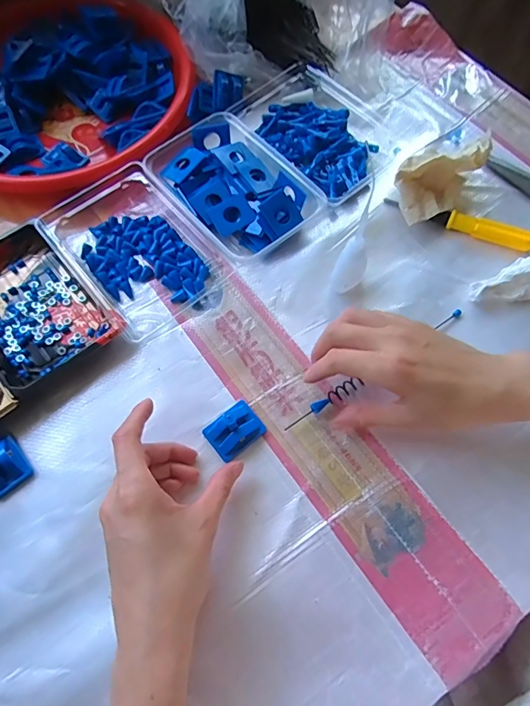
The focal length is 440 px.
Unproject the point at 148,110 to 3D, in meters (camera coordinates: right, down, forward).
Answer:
(-0.127, -0.265, 0.481)

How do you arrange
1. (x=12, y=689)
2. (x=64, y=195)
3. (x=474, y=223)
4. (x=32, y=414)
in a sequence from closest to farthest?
(x=12, y=689) < (x=32, y=414) < (x=474, y=223) < (x=64, y=195)

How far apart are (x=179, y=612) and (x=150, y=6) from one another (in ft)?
2.080

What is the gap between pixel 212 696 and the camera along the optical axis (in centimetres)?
28.8

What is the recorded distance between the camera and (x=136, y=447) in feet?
0.985

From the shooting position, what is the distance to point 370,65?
0.526 meters

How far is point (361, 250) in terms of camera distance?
1.206 ft

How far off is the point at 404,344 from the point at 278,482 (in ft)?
0.481

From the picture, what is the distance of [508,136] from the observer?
0.489 metres

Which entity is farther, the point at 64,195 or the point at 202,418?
the point at 64,195

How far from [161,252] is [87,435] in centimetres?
18.6

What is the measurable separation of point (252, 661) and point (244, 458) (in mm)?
139

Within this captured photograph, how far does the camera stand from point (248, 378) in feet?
1.276

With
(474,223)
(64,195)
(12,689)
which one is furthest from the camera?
(64,195)

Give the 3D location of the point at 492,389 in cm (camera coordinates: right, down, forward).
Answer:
(15.9, 2.6, 30.7)

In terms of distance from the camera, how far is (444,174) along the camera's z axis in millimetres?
423

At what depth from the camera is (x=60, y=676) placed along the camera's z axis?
0.987 feet

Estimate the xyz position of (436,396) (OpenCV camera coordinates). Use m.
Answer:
(0.120, 0.031, 0.309)

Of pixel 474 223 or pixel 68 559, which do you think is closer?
pixel 68 559

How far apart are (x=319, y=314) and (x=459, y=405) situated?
151mm

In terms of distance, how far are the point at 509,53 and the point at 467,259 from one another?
1.418 metres

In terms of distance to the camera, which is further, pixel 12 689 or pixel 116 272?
pixel 116 272

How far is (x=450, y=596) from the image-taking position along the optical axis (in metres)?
0.315
